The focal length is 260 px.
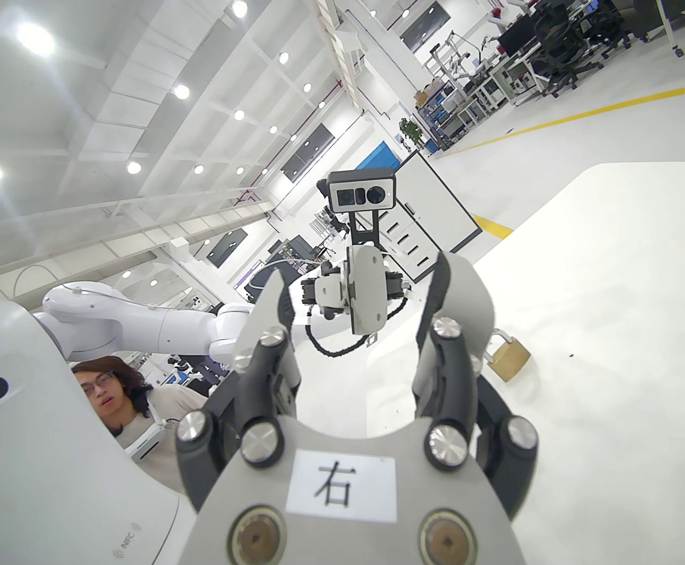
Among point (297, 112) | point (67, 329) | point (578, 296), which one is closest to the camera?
point (578, 296)

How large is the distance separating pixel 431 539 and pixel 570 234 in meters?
0.463

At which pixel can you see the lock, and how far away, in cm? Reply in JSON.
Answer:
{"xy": [508, 359], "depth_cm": 28.6}

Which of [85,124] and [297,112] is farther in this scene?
[297,112]

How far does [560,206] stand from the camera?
1.413 feet

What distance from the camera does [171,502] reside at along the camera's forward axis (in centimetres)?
33.2

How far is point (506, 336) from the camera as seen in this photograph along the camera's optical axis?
287 millimetres

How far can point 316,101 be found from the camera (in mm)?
5645

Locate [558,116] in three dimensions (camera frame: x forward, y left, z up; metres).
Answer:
(2.750, -2.391, 1.755)

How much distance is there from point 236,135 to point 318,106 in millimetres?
2123

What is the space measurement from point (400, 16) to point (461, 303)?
23.925 feet

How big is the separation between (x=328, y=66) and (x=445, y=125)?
8.812 feet

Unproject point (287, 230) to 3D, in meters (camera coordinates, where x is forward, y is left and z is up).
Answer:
(5.696, 1.276, 0.920)

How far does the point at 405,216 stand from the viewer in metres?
2.280

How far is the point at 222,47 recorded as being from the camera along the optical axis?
10.026 feet

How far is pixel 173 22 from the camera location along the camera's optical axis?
241.8cm

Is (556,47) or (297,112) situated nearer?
(556,47)

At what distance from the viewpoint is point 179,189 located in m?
4.535
